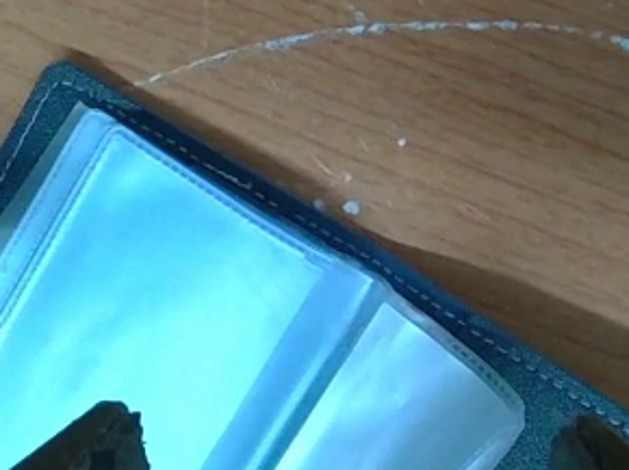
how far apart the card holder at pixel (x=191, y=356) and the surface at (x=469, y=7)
about 89 mm
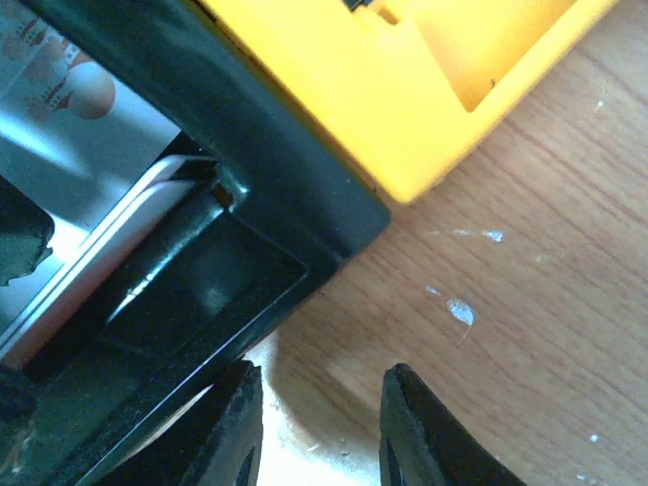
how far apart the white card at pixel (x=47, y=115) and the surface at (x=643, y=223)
about 132 mm
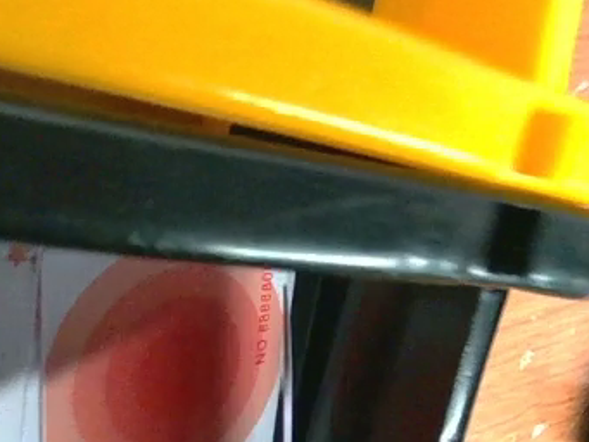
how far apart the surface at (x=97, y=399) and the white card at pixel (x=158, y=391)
about 11 mm
